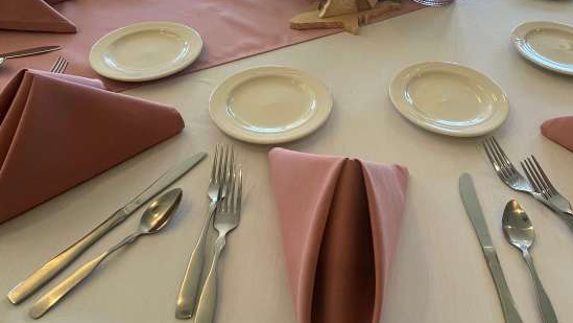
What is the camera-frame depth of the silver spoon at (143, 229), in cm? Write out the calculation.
Opposite edges: (34, 319), (183, 193)
Real size across the view: about 20.2 cm
Apparent size = sqrt((183 - 34)^2 + (319 - 193)^2) = 195 px
Focal length: about 460 px
Distance from the camera = focal length * real size / apparent size = 460 * 20.2 / 195 = 47.7 cm
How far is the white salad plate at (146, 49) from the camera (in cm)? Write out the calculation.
Opposite edges: (88, 61), (203, 44)
Real size across the view: about 18.8 cm
Apparent size = sqrt((203 - 88)^2 + (61 - 44)^2) = 116 px
Distance from the camera = focal length * real size / apparent size = 460 * 18.8 / 116 = 74.6 cm
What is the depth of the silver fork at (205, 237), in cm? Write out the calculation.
Opposite edges: (227, 146), (183, 320)
Real size across the view: about 18.1 cm
Apparent size = sqrt((227 - 183)^2 + (320 - 146)^2) = 179 px
Distance from the camera = focal length * real size / apparent size = 460 * 18.1 / 179 = 46.5 cm
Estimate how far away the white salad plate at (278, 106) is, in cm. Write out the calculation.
Opposite edges: (208, 106), (333, 106)
Real size across the view: about 17.4 cm
Apparent size = 333 - 208 = 125 px
Distance from the camera = focal length * real size / apparent size = 460 * 17.4 / 125 = 64.0 cm
